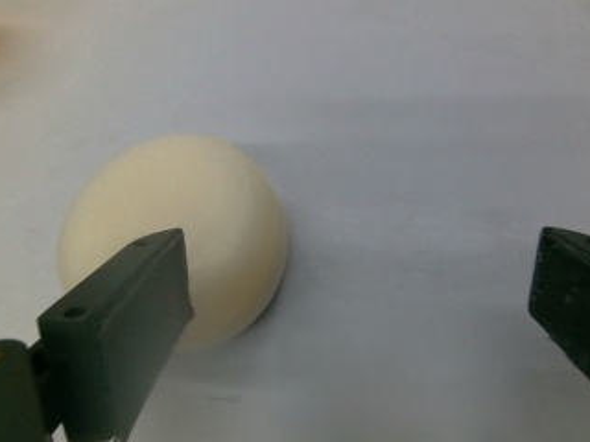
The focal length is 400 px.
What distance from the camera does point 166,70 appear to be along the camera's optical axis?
205mm

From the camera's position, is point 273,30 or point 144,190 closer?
point 144,190

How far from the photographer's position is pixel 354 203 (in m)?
0.150

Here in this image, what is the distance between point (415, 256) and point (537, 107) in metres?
0.079

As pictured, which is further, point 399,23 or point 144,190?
point 399,23

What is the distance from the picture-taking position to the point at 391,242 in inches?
5.51

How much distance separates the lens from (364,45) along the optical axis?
184mm

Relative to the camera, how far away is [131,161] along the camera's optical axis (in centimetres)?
13.5

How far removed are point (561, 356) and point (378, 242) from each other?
0.214ft

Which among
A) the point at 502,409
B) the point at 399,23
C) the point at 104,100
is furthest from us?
the point at 104,100

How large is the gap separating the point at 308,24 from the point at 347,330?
0.150 meters

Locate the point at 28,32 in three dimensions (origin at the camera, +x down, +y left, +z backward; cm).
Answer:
(-11.1, 15.6, -24.5)

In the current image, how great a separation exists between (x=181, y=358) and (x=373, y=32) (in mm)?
163

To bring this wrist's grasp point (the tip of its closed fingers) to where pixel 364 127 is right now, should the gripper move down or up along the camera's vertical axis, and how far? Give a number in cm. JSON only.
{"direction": "up", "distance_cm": 4.5}

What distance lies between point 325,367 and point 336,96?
0.367 ft

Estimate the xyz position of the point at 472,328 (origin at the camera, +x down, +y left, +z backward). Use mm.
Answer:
(34, -56, -122)

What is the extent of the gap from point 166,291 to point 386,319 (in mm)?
74

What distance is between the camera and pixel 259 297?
12.3cm

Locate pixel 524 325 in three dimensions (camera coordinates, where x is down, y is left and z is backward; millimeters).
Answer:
(32, -71, -118)

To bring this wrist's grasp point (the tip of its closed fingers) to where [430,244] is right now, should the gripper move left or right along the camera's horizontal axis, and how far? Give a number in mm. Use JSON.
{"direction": "right", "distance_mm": 31}

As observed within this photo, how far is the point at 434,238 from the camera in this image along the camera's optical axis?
0.137 meters

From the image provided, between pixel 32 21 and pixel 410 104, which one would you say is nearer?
pixel 410 104

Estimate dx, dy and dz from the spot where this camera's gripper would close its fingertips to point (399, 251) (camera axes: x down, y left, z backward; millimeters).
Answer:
(4, -20, -27)

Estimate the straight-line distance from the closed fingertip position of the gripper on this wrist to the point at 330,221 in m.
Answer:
0.038

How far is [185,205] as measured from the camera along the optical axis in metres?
0.122

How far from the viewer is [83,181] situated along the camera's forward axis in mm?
185

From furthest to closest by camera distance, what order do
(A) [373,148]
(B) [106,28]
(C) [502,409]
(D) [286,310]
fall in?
(B) [106,28] → (A) [373,148] → (D) [286,310] → (C) [502,409]
